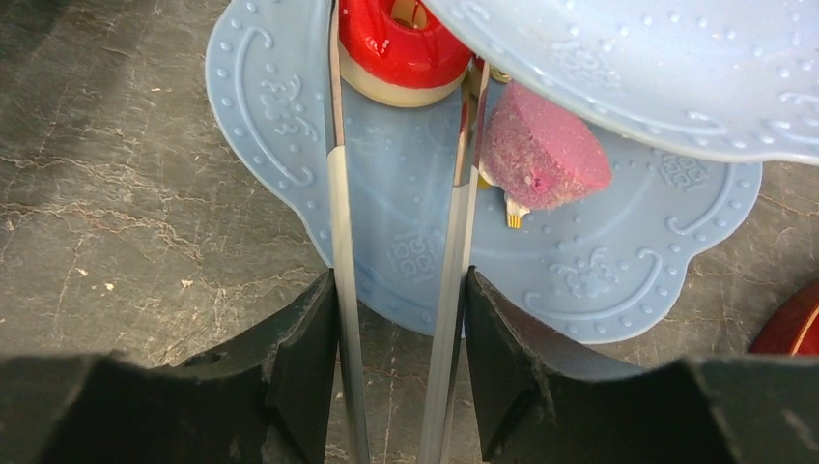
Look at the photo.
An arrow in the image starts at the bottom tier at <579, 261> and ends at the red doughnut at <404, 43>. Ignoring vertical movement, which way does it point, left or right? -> Left
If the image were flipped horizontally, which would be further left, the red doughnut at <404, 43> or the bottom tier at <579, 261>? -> The bottom tier
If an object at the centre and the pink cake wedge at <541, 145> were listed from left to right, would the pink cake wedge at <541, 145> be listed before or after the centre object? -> After
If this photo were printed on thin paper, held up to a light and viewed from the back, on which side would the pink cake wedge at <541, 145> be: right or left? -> Left
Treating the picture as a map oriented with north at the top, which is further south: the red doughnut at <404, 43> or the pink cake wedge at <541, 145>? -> The pink cake wedge
